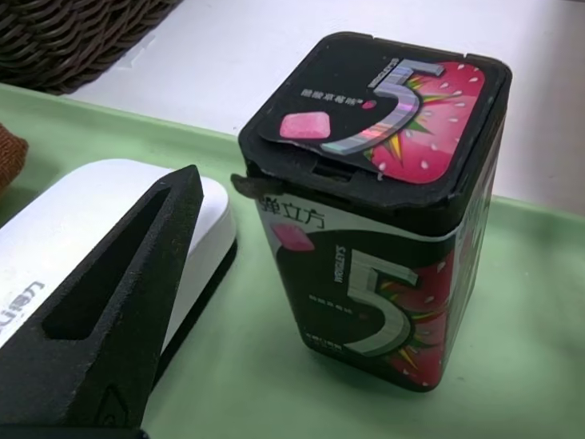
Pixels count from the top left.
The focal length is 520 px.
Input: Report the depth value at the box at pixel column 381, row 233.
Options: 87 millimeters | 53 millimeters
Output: 87 millimeters
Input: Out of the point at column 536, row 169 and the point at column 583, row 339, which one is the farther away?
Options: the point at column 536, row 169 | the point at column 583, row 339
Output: the point at column 536, row 169
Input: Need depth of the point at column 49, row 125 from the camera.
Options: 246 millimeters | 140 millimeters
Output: 246 millimeters
